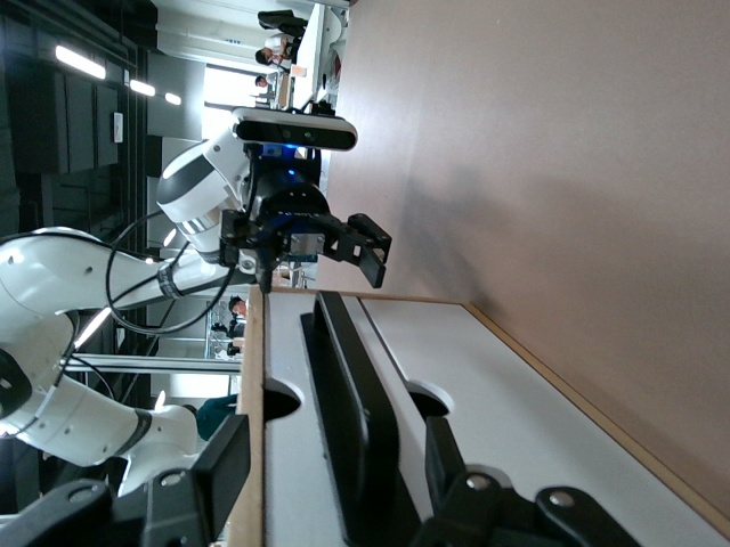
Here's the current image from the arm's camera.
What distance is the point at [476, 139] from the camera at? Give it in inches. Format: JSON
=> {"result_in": 17.3}
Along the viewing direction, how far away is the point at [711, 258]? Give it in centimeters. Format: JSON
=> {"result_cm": 20.2}
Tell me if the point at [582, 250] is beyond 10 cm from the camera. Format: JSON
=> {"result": true}
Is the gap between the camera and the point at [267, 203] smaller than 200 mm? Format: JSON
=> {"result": false}
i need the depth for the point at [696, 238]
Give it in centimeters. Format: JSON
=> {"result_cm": 20.9}
